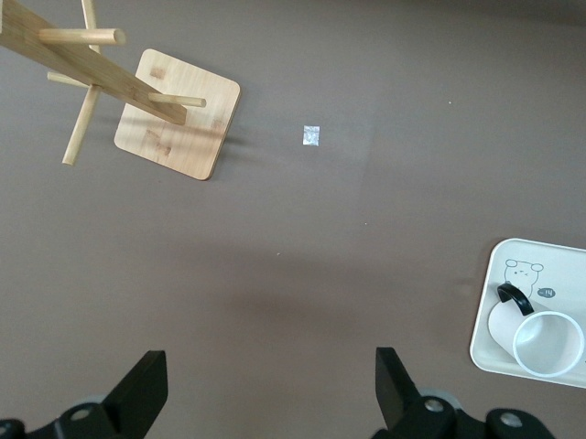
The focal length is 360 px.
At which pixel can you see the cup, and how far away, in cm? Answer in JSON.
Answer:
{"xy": [542, 340], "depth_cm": 55.8}

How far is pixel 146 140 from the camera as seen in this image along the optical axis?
1.808ft

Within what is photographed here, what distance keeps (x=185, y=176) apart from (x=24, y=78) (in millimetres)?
298

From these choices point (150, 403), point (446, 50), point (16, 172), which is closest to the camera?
point (150, 403)

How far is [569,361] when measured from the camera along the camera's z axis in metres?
0.49

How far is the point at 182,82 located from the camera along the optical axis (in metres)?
0.54

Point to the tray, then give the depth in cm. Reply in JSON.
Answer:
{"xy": [512, 265], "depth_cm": 55.5}

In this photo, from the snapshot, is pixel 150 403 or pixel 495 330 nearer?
pixel 150 403

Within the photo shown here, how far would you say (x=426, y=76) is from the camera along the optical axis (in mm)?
534

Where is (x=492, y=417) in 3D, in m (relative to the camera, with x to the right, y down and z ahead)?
(0.055, 0.054, 0.098)

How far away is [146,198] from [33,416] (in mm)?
435

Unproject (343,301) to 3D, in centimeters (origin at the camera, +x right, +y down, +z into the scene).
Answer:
(7.7, 12.5, 57.1)

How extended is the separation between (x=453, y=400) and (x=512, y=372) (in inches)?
4.07

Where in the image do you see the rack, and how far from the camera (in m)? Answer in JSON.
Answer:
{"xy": [175, 114], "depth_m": 0.510}

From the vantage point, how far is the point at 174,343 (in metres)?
0.59

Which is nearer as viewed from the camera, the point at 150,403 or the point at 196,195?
the point at 150,403

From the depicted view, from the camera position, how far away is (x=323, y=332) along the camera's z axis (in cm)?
57.7

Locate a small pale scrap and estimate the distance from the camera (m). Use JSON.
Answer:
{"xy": [311, 136], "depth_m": 0.548}

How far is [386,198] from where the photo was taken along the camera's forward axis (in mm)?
553

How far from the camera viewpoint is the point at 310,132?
548mm

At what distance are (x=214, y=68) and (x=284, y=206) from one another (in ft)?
0.78
